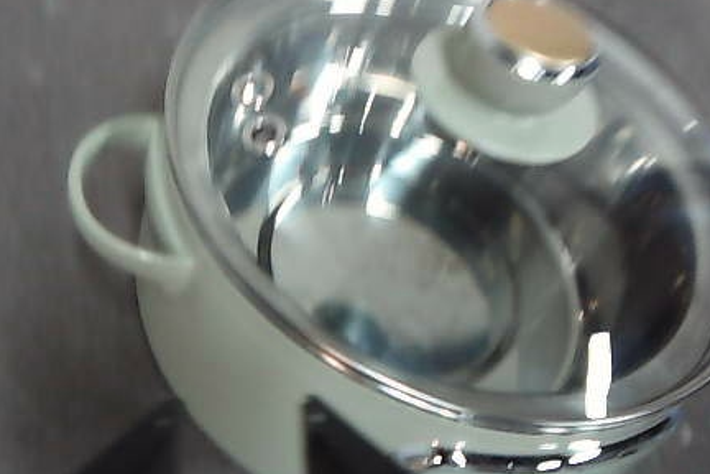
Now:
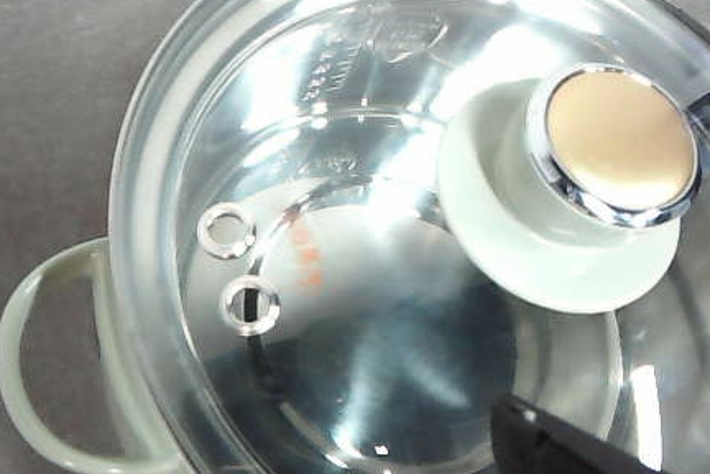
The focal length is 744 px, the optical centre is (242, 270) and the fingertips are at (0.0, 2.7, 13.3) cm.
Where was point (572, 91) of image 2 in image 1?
[502, 5]
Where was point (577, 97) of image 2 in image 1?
[506, 8]
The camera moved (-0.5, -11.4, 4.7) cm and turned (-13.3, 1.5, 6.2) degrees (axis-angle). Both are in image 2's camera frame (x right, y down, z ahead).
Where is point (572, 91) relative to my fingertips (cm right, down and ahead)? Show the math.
Same point in image 1: (502, 5)
Lens distortion: small
Without the rotation = (502, 5) rotated by (13.3, -1.5, -6.2) degrees = (468, -238)
Parallax in y = -238 - 91 = -329 px
Pixels from centre = -238 - 270 = -508 px
Depth = (focal length × move down - pixels from centre × move ahead) / parallax = (744 × (-11.4) - (-508) × 4.7) / (-329) = (-8481.6 - (-2387.6)) / (-329) = -6094 / (-329) = 18.5 cm
Right of the camera = (x - centre x) × depth / focal length = (572 - 242) × 18.5 / 744 = 8.2 cm
Down from the camera = (y - centre y) × depth / focal length = (91 - 270) × 18.5 / 744 = -4.5 cm
From the fingertips = (right, down, depth) - fingertips = (8.2, -4.5, 18.5) - (0.0, 2.7, 13.3) = (8.2, -7.2, 5.2) cm
Between the fingers? no
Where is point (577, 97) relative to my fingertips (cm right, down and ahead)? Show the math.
Same point in image 1: (506, 8)
Lens distortion: small
Without the rotation = (506, 8) rotated by (13.3, -1.5, -6.2) degrees = (472, -235)
Parallax in y = -235 - 97 = -332 px
Pixels from centre = -235 - 270 = -505 px
Depth = (focal length × move down - pixels from centre × move ahead) / parallax = (744 × (-11.4) - (-505) × 4.7) / (-332) = (-8481.6 - (-2373.5)) / (-332) = -6108.1 / (-332) = 18.4 cm
Right of the camera = (x - centre x) × depth / focal length = (577 - 242) × 18.4 / 744 = 8.3 cm
Down from the camera = (y - centre y) × depth / focal length = (97 - 270) × 18.4 / 744 = -4.3 cm
From the fingertips = (right, down, depth) - fingertips = (8.3, -4.3, 18.4) - (0.0, 2.7, 13.3) = (8.3, -7.0, 5.1) cm
Between the fingers? no
